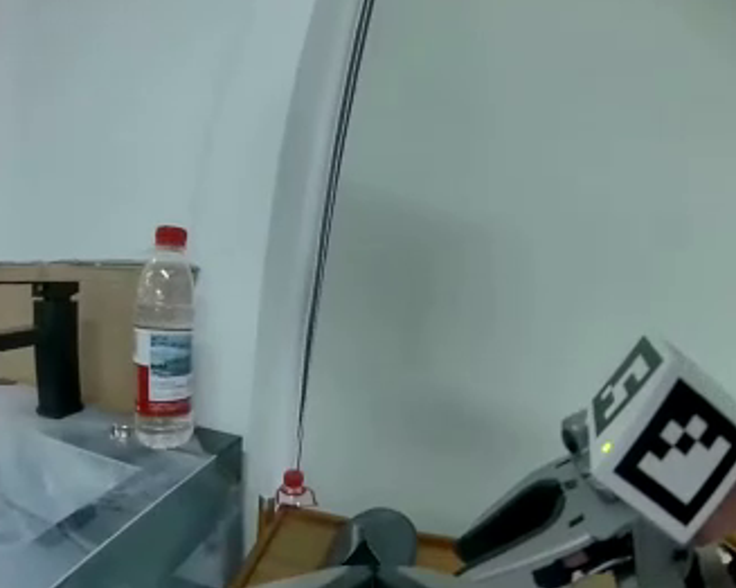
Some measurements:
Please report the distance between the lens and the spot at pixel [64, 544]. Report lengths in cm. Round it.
About 13 centimeters
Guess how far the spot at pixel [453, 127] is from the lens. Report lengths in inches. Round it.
About 23 inches
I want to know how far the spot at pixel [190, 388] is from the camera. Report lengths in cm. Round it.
About 33 centimeters
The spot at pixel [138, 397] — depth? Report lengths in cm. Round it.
About 30 centimeters
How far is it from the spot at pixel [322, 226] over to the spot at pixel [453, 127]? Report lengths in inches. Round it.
About 11 inches
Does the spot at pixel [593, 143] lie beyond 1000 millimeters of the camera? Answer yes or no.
No
